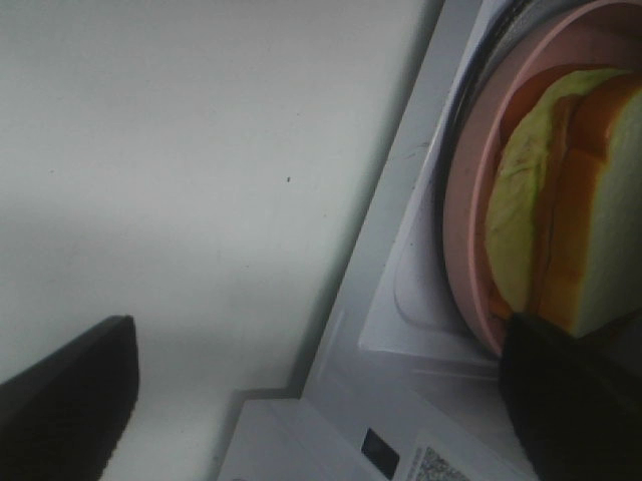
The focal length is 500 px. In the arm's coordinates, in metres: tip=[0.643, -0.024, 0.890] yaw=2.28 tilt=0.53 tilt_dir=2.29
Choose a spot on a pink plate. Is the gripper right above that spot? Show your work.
Pink plate: pixel (596, 34)
Spot straight below the gripper: (161, 195)
Gap right in the image ≈ 0.228 m
Gap up in the image ≈ 0.072 m
Image right, in the arm's axes = (cos(yaw), sin(yaw)) = (cos(2.28), sin(2.28)) = (-0.651, 0.759)
Image up, in the arm's axes = (-sin(yaw), cos(yaw)) = (-0.759, -0.651)
Move = gap right · image right + gap up · image up = 0.228 · (-0.651, 0.759) + 0.072 · (-0.759, -0.651) = (-0.203, 0.126) m
Goal = tip + move = (0.643, -0.024) + (-0.203, 0.126) = (0.440, 0.102) m
Length of the move = √((-0.203)² + 0.126²) = 0.239 m
Lined up (within 0.02 m)? 0.239 ≥ 0.02, so no
